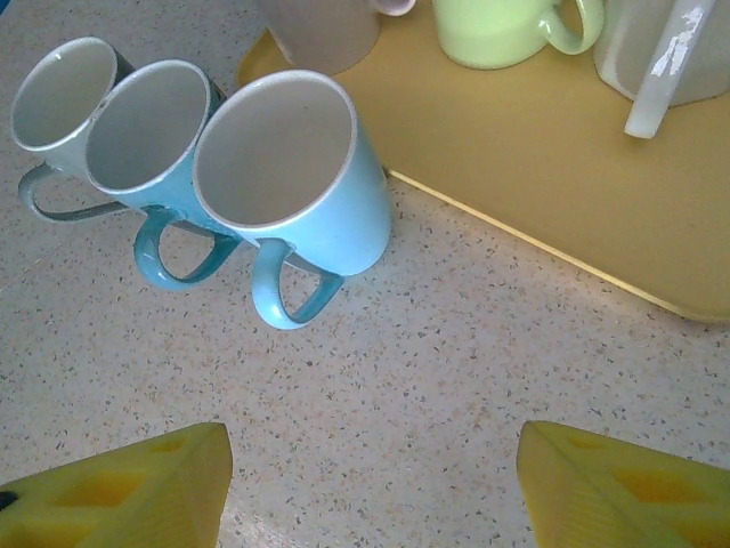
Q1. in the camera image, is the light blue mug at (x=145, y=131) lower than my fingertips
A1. no

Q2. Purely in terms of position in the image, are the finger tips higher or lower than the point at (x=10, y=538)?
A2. higher

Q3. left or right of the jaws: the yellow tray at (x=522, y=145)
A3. right

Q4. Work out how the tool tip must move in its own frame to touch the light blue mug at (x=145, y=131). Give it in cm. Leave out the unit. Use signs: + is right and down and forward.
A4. [-13.6, -3.3, 21.1]

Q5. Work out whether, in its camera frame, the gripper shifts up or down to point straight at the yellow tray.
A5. up

